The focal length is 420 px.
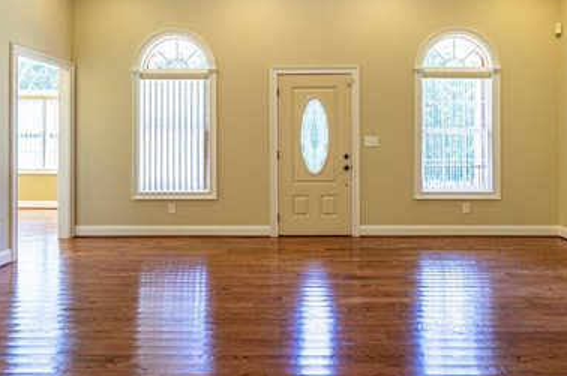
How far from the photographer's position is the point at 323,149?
5.35 m

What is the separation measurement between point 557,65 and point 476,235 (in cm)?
244

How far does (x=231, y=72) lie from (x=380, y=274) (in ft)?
10.2

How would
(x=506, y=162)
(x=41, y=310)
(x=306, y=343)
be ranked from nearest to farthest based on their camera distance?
(x=306, y=343)
(x=41, y=310)
(x=506, y=162)

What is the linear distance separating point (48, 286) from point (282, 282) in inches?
79.2

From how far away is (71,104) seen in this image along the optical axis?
17.7 feet

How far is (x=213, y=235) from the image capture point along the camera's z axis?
557 centimetres

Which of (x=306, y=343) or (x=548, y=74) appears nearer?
(x=306, y=343)

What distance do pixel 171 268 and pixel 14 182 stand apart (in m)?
1.94

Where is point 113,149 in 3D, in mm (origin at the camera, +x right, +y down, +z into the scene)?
(-2193, -538, 5536)

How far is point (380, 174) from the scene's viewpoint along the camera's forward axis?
531 centimetres

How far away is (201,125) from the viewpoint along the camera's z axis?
546cm

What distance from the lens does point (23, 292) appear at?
3.73 metres

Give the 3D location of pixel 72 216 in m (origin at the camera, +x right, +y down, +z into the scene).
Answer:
(-2.67, 0.32, 5.59)

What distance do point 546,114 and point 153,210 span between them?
17.2 ft

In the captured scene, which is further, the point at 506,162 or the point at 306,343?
the point at 506,162

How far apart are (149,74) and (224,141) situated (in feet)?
4.32

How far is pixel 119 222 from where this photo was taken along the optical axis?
5633mm

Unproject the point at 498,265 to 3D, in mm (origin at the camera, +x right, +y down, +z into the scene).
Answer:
(2134, 751, 4117)

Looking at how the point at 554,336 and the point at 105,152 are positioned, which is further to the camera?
the point at 105,152

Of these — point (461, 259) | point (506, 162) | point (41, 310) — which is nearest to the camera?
point (41, 310)

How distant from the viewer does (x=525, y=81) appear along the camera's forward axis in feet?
16.5

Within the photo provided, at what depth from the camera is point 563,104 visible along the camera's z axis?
4.97m
